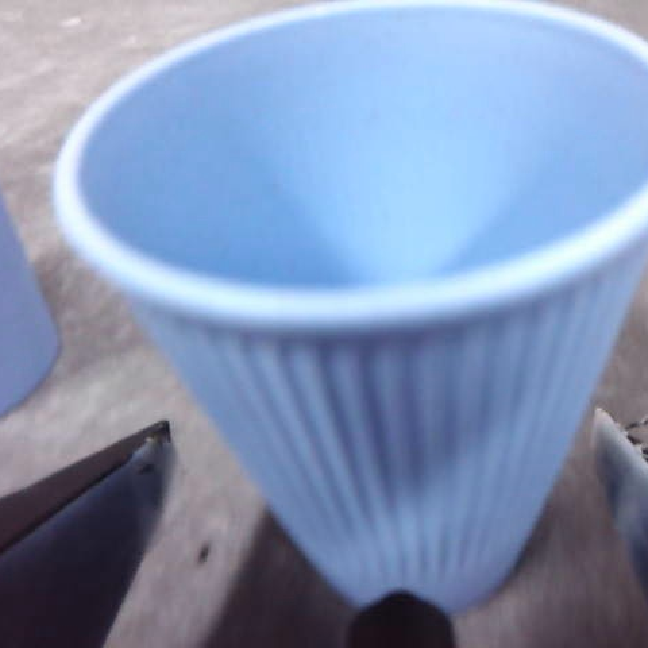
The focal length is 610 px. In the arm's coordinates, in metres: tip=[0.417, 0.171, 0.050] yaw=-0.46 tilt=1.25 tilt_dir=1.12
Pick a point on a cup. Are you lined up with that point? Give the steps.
Cup: at (381, 272)
Going straight down, the gripper lands at: (395, 520)
Gap right in the picture ≈ -0.001 m
Gap up in the picture ≈ 0.032 m
Picture right, in the arm's axes = (cos(yaw), sin(yaw)) = (cos(-0.46), sin(-0.46)) = (0.896, -0.444)
Picture up, in the arm's axes = (-sin(yaw), cos(yaw)) = (0.444, 0.896)
Move = gap right * picture right + gap up * picture up = -0.001 * (0.896, -0.444) + 0.032 * (0.444, 0.896) = (0.013, 0.029) m
New position = tip + move = (0.417, 0.171) + (0.013, 0.029) = (0.430, 0.200) m
Length of the move = sqrt(0.013^2 + 0.029^2) = 0.032 m
Lined up (within 0.02 m)? 0.032 >= 0.02, so no
